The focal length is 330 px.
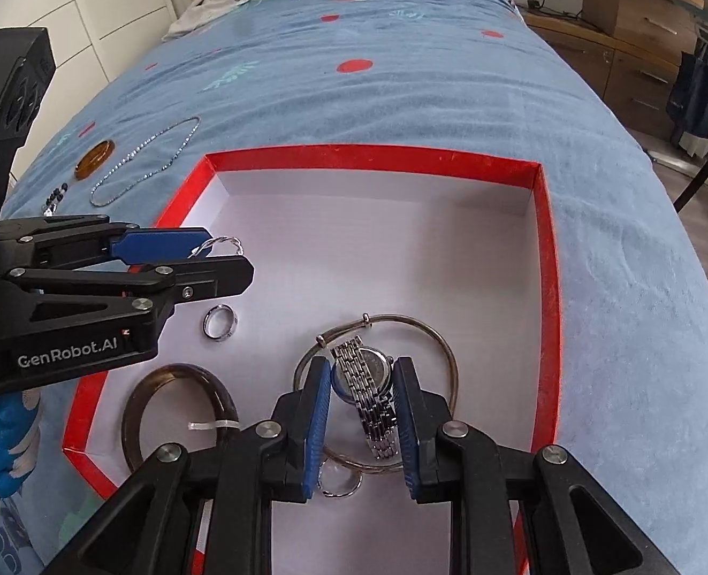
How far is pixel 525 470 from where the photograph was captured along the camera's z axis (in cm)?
6.3

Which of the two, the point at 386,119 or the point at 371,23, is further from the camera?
the point at 371,23

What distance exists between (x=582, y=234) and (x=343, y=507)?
18.7 centimetres

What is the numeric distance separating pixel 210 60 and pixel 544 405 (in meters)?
0.70

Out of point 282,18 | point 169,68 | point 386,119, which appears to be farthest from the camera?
point 282,18

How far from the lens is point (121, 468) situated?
0.419 feet

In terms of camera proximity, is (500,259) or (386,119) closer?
(500,259)

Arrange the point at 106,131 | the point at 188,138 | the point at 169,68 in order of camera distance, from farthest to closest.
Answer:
the point at 169,68 → the point at 106,131 → the point at 188,138

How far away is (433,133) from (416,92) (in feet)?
0.26

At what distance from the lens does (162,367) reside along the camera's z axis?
15.4 centimetres

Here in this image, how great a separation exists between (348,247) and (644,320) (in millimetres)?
170

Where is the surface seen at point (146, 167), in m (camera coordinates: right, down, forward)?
(-0.214, -0.122, 0.275)

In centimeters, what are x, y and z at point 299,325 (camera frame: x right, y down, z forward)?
(-2.6, 1.9, 15.9)

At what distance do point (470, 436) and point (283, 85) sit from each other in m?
0.39

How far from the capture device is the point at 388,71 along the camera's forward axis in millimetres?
308

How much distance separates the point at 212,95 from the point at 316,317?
37.4cm

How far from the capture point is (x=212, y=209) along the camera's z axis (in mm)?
208

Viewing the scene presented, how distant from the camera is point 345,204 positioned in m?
0.19

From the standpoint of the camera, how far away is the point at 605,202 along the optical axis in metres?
0.17

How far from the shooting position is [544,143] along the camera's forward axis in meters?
0.20

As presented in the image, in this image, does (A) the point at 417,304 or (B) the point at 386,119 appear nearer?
(A) the point at 417,304

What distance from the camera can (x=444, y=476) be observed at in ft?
0.21

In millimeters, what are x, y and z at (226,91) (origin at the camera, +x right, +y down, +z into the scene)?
(-169, -256, 354)
